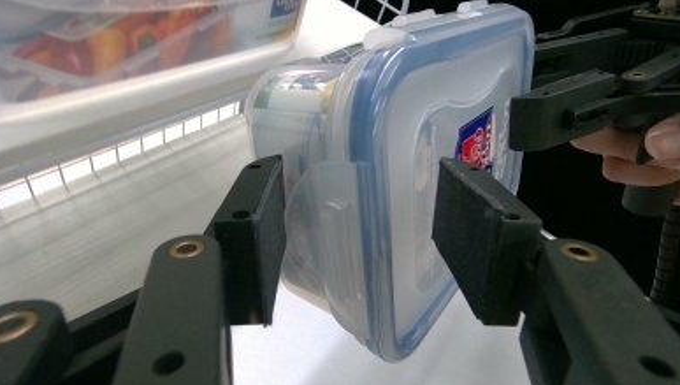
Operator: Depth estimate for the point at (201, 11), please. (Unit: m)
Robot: 0.17 m
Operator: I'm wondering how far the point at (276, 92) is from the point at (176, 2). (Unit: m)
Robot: 0.08 m
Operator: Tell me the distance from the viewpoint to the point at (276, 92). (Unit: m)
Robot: 0.12 m
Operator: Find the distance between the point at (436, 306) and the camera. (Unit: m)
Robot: 0.17 m
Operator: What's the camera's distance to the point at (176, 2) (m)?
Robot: 0.16 m
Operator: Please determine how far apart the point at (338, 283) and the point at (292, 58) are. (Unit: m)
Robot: 0.16 m
